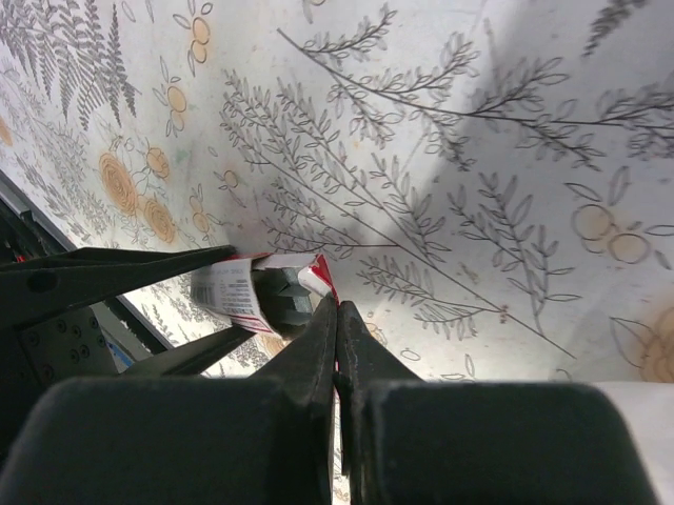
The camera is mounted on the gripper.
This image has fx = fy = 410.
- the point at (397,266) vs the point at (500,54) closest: the point at (500,54)
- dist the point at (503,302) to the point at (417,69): 7.4cm
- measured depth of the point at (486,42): 10.1cm
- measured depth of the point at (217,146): 18.0cm
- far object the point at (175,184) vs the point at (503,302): the point at (175,184)
